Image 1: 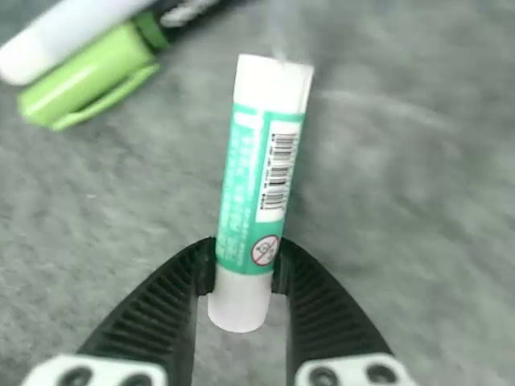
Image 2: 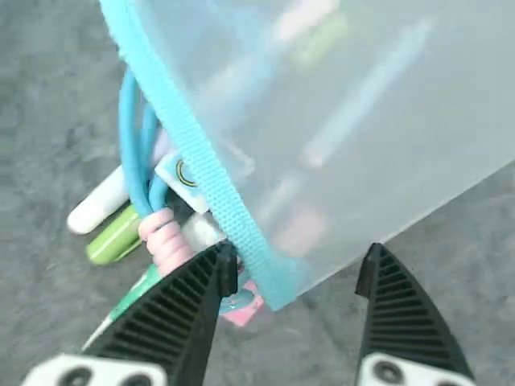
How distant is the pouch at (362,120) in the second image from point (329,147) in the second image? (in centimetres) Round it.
2 cm

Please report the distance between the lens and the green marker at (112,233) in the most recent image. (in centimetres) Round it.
15 cm

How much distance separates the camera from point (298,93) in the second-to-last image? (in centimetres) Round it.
9 cm

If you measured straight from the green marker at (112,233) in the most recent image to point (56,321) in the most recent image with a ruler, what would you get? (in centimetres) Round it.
5 cm

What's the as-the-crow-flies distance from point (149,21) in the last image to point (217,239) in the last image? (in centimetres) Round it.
9 cm

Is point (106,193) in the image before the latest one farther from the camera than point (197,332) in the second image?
yes

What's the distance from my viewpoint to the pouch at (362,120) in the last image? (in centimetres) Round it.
16 cm

